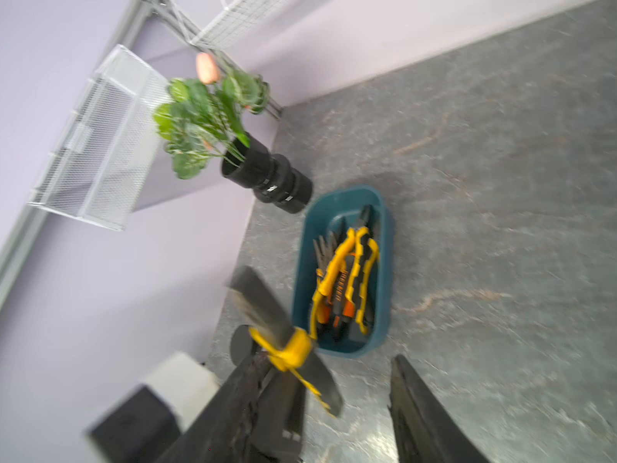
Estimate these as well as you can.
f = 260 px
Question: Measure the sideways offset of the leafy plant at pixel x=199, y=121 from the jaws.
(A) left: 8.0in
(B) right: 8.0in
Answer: A

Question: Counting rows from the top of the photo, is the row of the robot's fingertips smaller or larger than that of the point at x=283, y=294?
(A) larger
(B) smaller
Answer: A

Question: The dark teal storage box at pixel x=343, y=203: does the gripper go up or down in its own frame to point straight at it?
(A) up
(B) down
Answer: B

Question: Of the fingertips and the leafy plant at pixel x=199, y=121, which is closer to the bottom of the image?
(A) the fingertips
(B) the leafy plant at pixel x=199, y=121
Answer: A

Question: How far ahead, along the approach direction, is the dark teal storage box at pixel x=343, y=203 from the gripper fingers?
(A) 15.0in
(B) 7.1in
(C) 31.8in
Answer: A

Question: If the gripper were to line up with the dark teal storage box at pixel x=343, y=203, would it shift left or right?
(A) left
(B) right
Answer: B

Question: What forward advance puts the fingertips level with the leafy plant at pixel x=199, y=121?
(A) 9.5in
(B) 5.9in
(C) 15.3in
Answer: C

